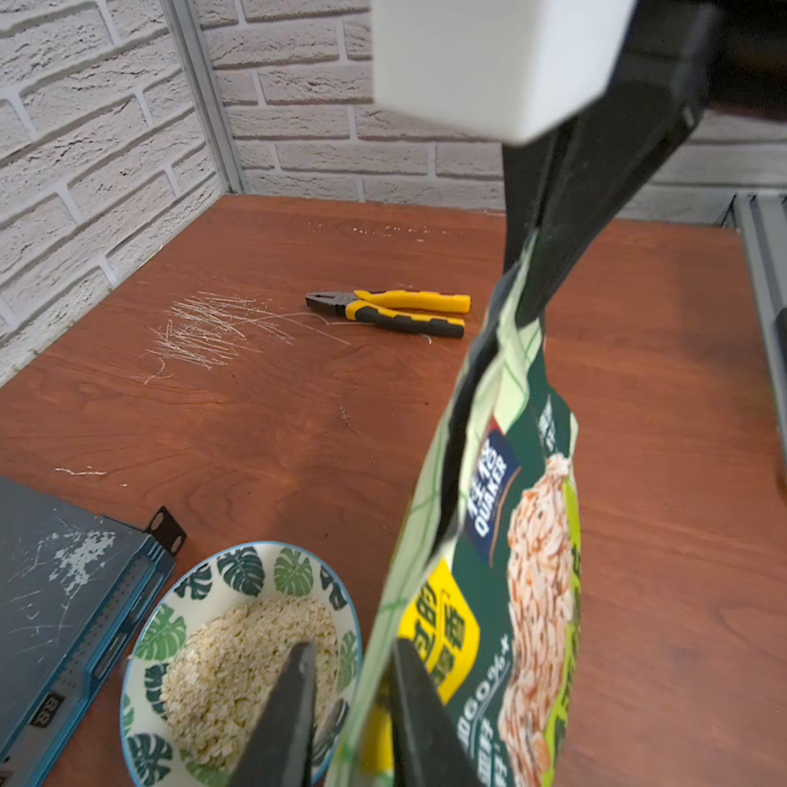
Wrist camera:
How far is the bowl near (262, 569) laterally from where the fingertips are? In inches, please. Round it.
left: 2 in
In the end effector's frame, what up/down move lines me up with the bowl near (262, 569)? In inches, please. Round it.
down: 5 in
